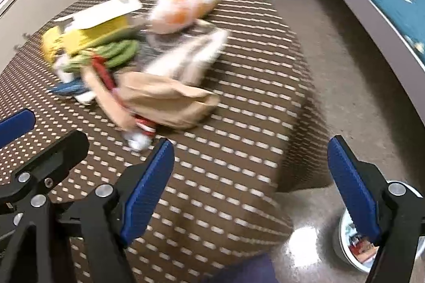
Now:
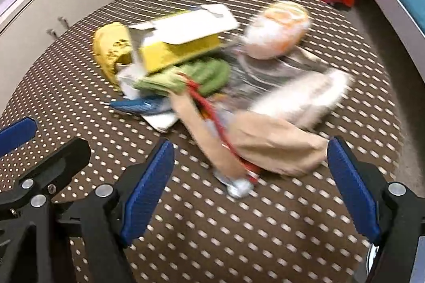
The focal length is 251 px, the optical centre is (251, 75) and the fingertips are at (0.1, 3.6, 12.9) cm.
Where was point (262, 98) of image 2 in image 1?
[152, 62]
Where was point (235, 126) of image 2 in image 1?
[123, 85]
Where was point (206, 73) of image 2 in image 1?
[115, 50]
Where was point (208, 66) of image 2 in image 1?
[119, 45]
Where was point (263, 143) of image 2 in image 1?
[141, 94]
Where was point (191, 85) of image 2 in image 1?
[96, 58]
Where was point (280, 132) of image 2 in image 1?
[157, 84]
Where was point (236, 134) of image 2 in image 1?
[124, 91]
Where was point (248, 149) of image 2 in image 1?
[135, 103]
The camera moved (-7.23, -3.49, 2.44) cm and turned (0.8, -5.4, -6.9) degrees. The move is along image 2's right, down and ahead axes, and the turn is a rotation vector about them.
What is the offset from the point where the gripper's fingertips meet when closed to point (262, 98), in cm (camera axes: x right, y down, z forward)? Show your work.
Same point in image 1: (152, 62)
Lens distortion: small
Without the rotation = (152, 62) rotated by (-0.8, 5.4, 6.9) degrees = (180, 56)
Disparity in x = 180 - 262 = -82 px
Pixels from centre = 180 - 251 = -71 px
Depth = (focal length * move right - pixels from centre * move ahead) / disparity = (251 * (-7.23) - (-71) * 2.44) / (-82) = (-1814.73 - (-173.24)) / (-82) = -1641.49 / (-82) = 20.0 cm
Right of the camera = (x - centre x) * depth / focal length = (262 - 251) * 20.0 / 251 = 0.9 cm
Down from the camera = (y - centre y) * depth / focal length = (98 - 75) * 20.0 / 251 = 1.8 cm
From the fingertips = (right, down, depth) - fingertips = (0.9, 1.8, 20.0) - (0.1, 3.6, 12.9) = (0.8, -1.8, 7.1) cm
Between the fingers? no
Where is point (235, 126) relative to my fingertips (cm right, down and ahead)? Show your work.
Same point in image 1: (123, 85)
Lens distortion: too large to triangulate
Depth by eye ~ 15.9 cm
Right of the camera = (x - centre x) * depth / focal length = (235 - 251) * 15.9 / 251 = -1.0 cm
Down from the camera = (y - centre y) * depth / focal length = (126 - 75) * 15.9 / 251 = 3.2 cm
From the fingertips = (right, down, depth) - fingertips = (-1.0, 3.2, 15.9) - (0.1, 3.6, 12.9) = (-1.1, -0.4, 3.0) cm
Between the fingers? no
